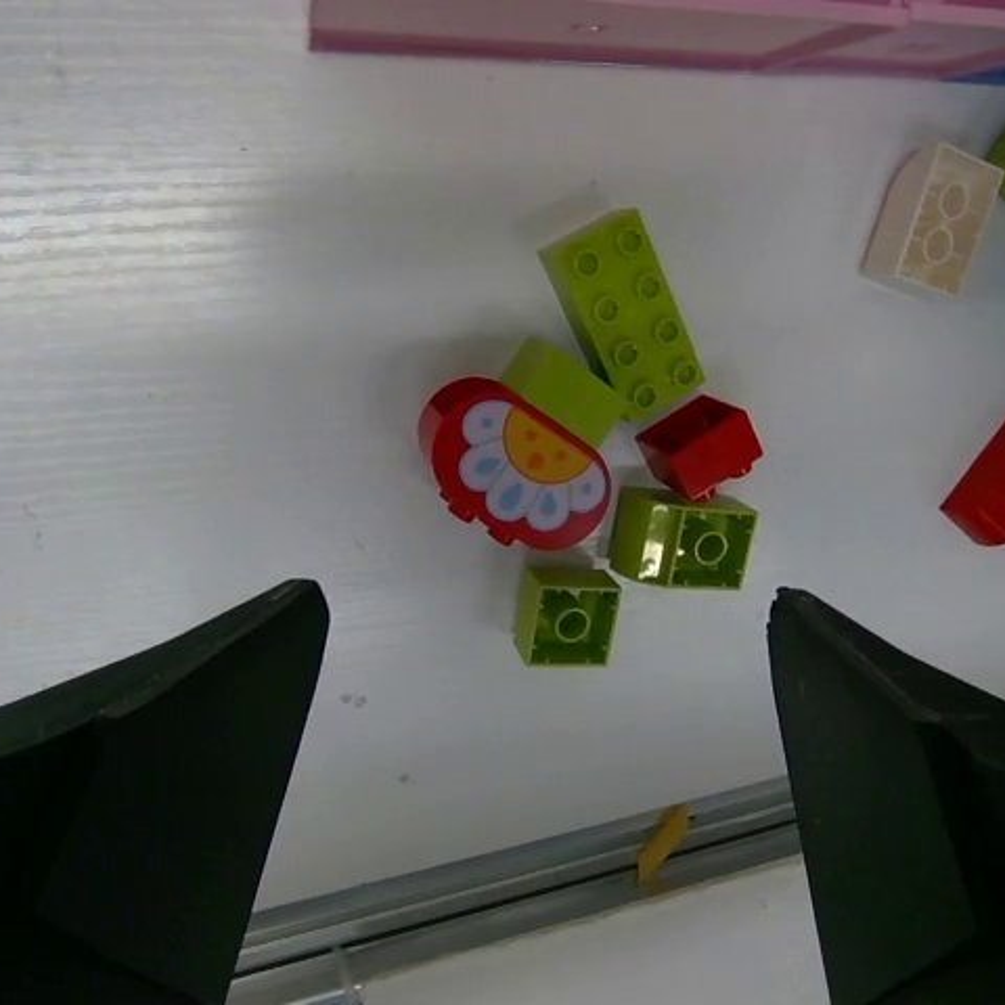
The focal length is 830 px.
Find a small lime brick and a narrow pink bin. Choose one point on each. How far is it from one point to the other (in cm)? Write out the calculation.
Small lime brick: at (566, 601), depth ≈ 29.3 cm
Narrow pink bin: at (637, 32), depth ≈ 22.5 cm
Gap across the image ≈ 16.5 cm
Depth gap = 29.3 - 22.5 = 6.8 cm
Straight-line distance = sqrt(gap across the image^2 + depth gap^2) = sqrt(16.5^2 + 6.8^2) = 17.8 cm
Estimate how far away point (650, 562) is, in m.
0.300
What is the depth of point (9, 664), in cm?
25.9
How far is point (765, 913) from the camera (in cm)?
39.5
